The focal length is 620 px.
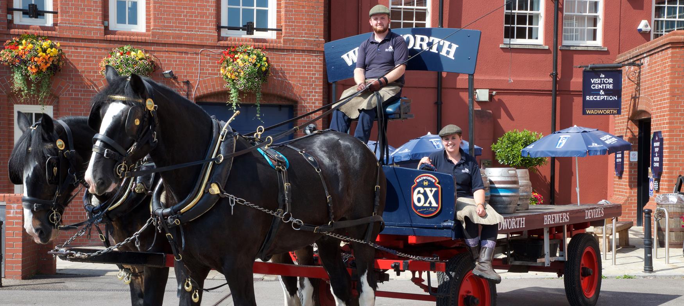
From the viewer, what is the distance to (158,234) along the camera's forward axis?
4.79 m

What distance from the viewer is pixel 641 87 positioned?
14711 mm

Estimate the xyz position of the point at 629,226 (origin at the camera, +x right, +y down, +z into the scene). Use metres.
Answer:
(5.81, 1.49, 12.59)

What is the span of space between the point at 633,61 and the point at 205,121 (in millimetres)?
13519

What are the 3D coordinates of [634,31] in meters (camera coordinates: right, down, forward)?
(7.53, -3.15, 16.08)

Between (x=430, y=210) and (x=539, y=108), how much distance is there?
11.1m

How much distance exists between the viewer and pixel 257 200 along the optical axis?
416 centimetres

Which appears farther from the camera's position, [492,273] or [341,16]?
[341,16]

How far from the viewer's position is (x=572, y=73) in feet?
52.2

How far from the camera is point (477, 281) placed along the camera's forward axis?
20.1ft

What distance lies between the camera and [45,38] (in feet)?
40.7

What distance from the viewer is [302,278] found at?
606 cm

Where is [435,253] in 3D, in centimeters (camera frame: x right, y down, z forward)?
(94, 101, 627)

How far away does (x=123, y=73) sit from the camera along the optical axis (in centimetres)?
1202

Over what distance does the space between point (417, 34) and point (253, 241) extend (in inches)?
140

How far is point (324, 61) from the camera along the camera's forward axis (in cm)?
1419

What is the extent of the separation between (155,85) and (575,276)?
5.45 meters

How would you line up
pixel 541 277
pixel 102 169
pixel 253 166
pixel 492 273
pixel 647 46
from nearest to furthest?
pixel 102 169, pixel 253 166, pixel 492 273, pixel 541 277, pixel 647 46

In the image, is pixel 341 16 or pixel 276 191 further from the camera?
pixel 341 16

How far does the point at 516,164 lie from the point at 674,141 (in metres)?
3.39

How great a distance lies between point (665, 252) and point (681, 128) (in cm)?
363

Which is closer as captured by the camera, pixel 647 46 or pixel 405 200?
pixel 405 200

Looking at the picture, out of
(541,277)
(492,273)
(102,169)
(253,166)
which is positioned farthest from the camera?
(541,277)
